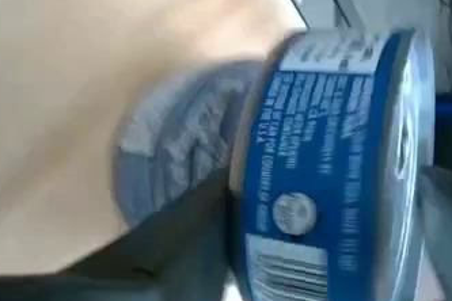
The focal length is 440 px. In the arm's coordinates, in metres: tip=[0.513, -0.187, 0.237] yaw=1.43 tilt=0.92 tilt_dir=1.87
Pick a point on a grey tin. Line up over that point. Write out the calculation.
Grey tin: at (175, 136)
Going straight down, the gripper lands at: (131, 156)
Offset right in the image ≈ -0.006 m (as if seen from straight overhead; perspective puts the point's pixel right of the landing spot)
Offset up in the image ≈ 0.010 m
Image right, in the arm's axes = (cos(yaw), sin(yaw)) = (cos(1.43), sin(1.43)) = (0.140, 0.990)
Image up, in the arm's axes = (-sin(yaw), cos(yaw)) = (-0.990, 0.140)
Move = offset right · image right + offset up · image up = -0.006 · (0.140, 0.990) + 0.010 · (-0.990, 0.140) = (-0.011, -0.005) m
Goal = tip + move = (0.513, -0.187) + (-0.011, -0.005) = (0.502, -0.192) m
Distance to move = √((-0.011)² + (-0.005)²) = 0.012 m
Already lined up (within 0.02 m)? 0.012 < 0.02, so yes
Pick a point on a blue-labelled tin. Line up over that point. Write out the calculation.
Blue-labelled tin: at (331, 190)
Going straight down, the gripper lands at: (131, 156)
Offset right in the image ≈ -0.022 m (as if seen from straight overhead; perspective puts the point's pixel right of the landing spot)
Offset up in the image ≈ 0.003 m
Image right, in the arm's axes = (cos(yaw), sin(yaw)) = (cos(1.43), sin(1.43)) = (0.140, 0.990)
Image up, in the arm's axes = (-sin(yaw), cos(yaw)) = (-0.990, 0.140)
Move = offset right · image right + offset up · image up = -0.022 · (0.140, 0.990) + 0.003 · (-0.990, 0.140) = (-0.006, -0.021) m
Goal = tip + move = (0.513, -0.187) + (-0.006, -0.021) = (0.507, -0.208) m
Distance to move = √((-0.006)² + (-0.021)²) = 0.022 m
Already lined up (within 0.02 m)? 0.022 ≥ 0.02, so no
